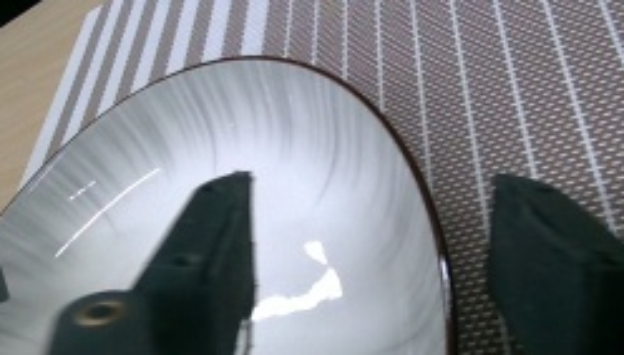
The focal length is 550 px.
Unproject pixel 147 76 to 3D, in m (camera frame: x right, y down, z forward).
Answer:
(-0.077, -0.047, 0.256)

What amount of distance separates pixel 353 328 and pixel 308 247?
0.03 meters

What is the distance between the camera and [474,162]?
0.14 m

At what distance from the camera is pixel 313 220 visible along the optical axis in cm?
15.0

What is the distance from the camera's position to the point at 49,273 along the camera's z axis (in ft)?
0.63

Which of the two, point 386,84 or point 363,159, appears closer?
point 363,159

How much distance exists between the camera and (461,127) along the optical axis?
5.73 inches

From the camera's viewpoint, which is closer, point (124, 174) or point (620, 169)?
point (620, 169)

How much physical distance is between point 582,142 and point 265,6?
147 millimetres

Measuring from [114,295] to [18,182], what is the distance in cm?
23.9

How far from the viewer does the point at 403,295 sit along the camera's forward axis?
0.12m

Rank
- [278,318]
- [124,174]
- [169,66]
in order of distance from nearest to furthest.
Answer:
[278,318] → [124,174] → [169,66]

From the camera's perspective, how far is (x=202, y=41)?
0.24 metres

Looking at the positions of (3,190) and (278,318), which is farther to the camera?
(3,190)

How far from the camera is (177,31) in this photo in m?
0.26

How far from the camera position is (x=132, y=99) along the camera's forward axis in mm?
182

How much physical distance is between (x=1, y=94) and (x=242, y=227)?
1.095 ft

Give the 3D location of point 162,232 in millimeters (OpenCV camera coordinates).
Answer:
(-51, 19, 187)

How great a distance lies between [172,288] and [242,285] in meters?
0.02

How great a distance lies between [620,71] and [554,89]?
15 millimetres

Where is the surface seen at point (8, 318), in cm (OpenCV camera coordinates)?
(-10.3, 4.8, 18.6)

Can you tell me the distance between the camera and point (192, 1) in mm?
270

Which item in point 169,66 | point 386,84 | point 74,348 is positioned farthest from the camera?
point 169,66
